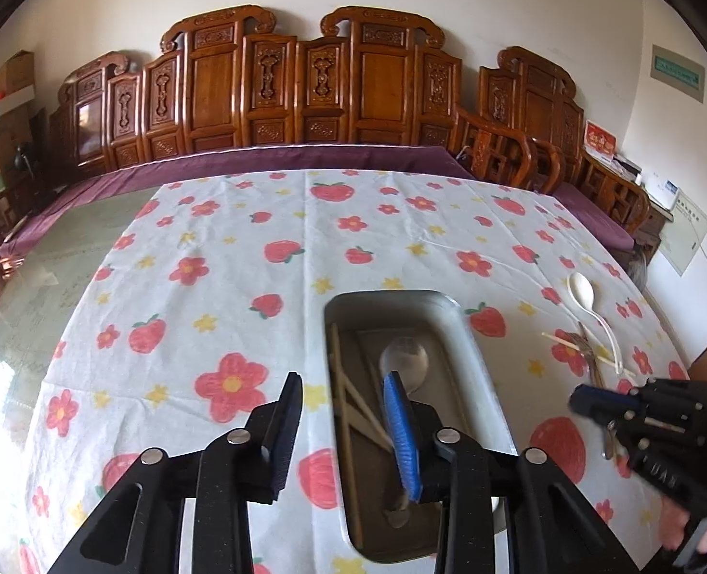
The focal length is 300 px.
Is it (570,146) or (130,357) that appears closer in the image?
(130,357)

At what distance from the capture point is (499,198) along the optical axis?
58.3 centimetres

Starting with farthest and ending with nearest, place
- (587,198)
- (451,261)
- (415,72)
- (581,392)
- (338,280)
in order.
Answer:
(587,198) > (415,72) > (451,261) > (338,280) > (581,392)

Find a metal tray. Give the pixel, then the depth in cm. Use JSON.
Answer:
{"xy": [481, 363], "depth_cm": 21.1}

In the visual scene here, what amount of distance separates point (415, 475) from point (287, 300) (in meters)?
0.268

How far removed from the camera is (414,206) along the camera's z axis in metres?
0.499

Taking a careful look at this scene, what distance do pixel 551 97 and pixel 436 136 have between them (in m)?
0.738

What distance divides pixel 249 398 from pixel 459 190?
562mm

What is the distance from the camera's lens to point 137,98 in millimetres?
860

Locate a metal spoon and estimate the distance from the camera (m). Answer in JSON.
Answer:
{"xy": [404, 356], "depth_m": 0.248}

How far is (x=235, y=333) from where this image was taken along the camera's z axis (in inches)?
10.91

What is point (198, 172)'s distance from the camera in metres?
0.864

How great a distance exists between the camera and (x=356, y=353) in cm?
26.8

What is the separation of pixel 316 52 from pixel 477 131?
70.9 centimetres

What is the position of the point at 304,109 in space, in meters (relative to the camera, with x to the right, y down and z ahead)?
(-0.190, -0.724, 1.035)

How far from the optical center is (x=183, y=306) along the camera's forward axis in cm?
29.6

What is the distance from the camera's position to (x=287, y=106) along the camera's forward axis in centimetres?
101.8

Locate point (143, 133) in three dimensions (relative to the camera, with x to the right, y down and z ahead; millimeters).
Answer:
(-929, -712, 950)
